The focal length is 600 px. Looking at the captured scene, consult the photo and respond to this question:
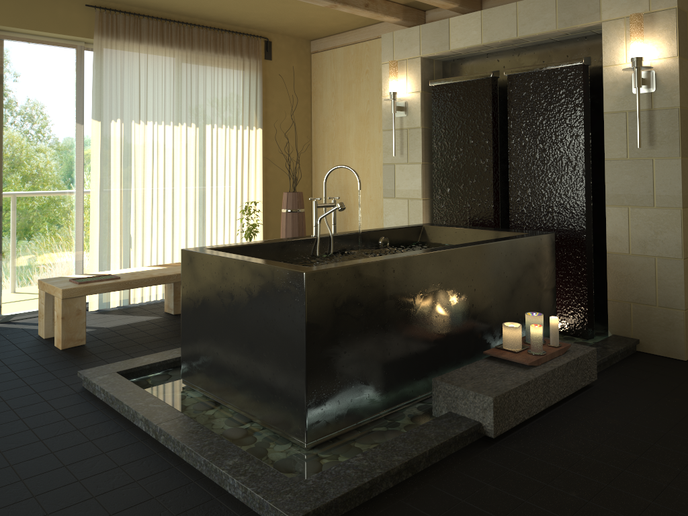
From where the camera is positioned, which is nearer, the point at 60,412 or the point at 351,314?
the point at 351,314

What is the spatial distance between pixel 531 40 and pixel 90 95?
360 cm

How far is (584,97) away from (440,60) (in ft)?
4.80

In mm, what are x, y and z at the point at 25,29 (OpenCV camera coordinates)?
(-2406, -1662, 4505)

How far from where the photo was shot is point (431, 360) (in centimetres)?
309

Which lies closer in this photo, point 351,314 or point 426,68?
point 351,314

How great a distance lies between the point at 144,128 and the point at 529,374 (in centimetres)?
385

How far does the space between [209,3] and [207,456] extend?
389 cm

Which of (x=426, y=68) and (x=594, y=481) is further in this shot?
(x=426, y=68)

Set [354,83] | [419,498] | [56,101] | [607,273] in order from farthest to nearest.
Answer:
[354,83], [56,101], [607,273], [419,498]

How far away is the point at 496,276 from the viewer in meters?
3.46

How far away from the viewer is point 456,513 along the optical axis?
83.7 inches

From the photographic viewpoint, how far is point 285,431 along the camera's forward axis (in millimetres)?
2643

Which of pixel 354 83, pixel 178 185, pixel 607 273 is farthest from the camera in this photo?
pixel 354 83

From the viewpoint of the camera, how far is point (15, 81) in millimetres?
4645

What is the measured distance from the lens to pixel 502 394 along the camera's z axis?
8.69ft

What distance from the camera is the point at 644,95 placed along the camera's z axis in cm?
366

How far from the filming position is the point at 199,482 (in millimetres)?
2345

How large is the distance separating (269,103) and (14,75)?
2316 millimetres

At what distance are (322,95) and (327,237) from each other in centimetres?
293

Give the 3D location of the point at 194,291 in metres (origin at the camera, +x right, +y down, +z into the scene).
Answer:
(-0.79, 0.23, 3.16)

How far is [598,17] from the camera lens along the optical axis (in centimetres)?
381

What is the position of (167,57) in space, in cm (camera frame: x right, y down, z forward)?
(-155, -169, 525)
